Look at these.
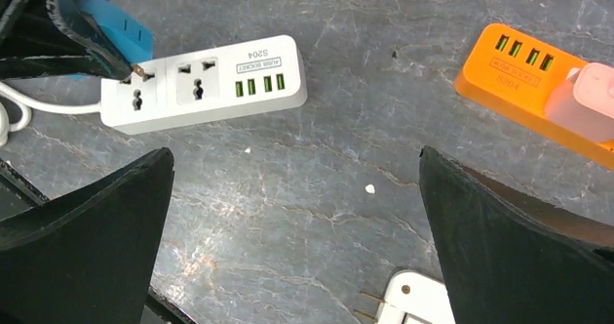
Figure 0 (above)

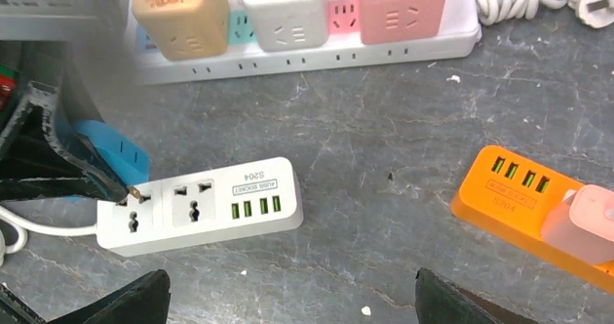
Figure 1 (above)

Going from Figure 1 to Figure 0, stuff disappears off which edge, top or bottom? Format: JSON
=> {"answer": "top"}
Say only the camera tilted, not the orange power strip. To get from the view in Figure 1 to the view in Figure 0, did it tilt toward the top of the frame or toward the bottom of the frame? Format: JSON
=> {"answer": "toward the bottom of the frame"}
